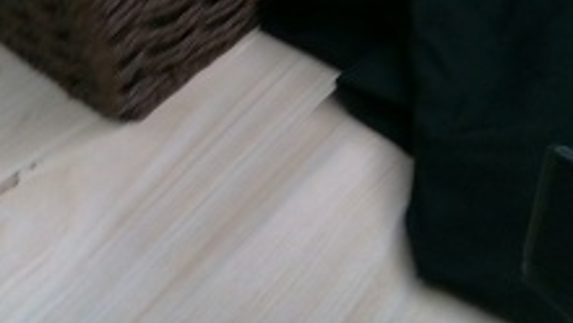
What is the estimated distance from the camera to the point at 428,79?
19.5 cm

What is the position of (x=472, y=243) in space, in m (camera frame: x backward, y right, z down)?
(-0.175, 0.053, 0.023)

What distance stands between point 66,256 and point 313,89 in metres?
0.112

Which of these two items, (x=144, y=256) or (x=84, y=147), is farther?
(x=84, y=147)

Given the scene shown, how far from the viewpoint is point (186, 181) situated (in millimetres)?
199

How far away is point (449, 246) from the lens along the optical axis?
0.176 m

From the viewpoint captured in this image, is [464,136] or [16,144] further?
[16,144]

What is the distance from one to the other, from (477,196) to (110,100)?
12.6cm

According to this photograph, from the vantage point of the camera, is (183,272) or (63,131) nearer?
(183,272)

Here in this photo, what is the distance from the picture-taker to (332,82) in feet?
0.748

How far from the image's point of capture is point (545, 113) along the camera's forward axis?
183 millimetres

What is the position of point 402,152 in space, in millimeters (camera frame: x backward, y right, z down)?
(-209, 40, -4)

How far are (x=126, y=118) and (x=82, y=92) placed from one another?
2.1 centimetres

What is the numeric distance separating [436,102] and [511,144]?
0.026 meters

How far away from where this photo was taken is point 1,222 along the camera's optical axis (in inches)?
7.31

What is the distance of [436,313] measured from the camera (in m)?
0.174

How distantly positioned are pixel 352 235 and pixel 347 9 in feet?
0.290

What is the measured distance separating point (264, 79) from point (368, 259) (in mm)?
85

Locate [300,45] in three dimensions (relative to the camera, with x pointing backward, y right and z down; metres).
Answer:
(-0.237, 0.005, -0.049)

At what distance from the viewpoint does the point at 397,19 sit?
212 millimetres

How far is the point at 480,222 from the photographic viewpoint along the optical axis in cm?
17.5
